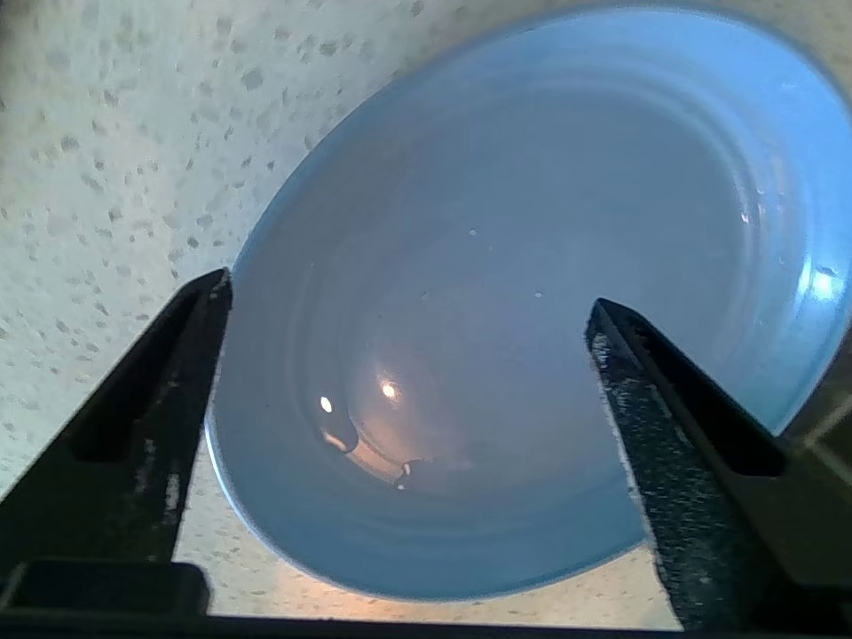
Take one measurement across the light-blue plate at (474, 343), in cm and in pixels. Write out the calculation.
Real span ≈ 20.6 cm
Opposite edges: (247, 523), (822, 69)
Span in pixels = √((822 − 247)² + (523 − 69)²) = 733 px
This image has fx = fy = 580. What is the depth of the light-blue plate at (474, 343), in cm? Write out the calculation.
Distance from the camera = focal length × real span ÷ span in pixels = 580 × 20.6 ÷ 733 = 16.3 cm
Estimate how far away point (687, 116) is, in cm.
16.3
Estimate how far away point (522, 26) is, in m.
0.135
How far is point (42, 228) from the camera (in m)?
0.142
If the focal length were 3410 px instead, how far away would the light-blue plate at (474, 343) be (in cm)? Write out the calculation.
Distance from the camera = focal length × real span ÷ span in pixels = 3410 × 20.6 ÷ 733 = 95.8 cm
